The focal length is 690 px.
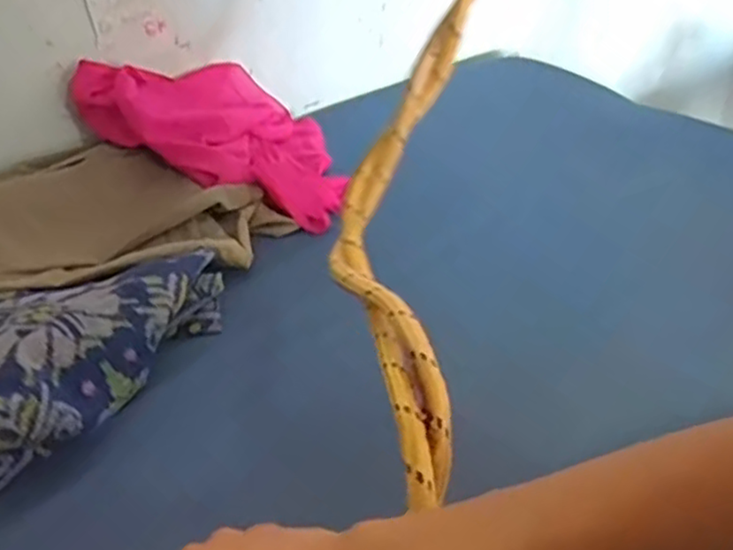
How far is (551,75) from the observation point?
1116mm

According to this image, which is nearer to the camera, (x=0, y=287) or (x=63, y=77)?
(x=0, y=287)

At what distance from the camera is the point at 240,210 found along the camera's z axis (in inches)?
29.16

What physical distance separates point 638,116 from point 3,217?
2.672 feet

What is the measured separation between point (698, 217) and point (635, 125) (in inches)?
7.65

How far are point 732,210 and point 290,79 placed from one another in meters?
0.594

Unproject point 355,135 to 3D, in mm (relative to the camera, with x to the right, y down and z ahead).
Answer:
(-18, -220, 1086)

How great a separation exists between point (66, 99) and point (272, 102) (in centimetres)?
24.5

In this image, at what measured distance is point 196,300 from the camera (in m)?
0.621

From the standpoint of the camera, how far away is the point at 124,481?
23.28 inches

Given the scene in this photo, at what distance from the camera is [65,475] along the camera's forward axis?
0.583 meters

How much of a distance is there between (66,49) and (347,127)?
441mm

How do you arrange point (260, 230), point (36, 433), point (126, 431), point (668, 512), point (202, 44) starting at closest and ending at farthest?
point (668, 512) < point (36, 433) < point (126, 431) < point (260, 230) < point (202, 44)

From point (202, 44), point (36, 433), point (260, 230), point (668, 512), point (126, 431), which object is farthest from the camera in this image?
point (202, 44)

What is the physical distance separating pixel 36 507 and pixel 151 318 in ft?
0.591

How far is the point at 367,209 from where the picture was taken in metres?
0.577

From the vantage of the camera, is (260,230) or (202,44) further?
(202,44)

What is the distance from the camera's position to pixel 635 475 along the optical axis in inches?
11.39

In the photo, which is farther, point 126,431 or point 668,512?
point 126,431

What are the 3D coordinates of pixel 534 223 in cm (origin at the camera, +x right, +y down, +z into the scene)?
(24.7, -7.6, 100.1)

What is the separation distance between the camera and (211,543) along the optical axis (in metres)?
0.324

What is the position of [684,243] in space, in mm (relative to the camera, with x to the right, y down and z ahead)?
(402, -40, 850)

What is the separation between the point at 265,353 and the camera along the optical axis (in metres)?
0.600
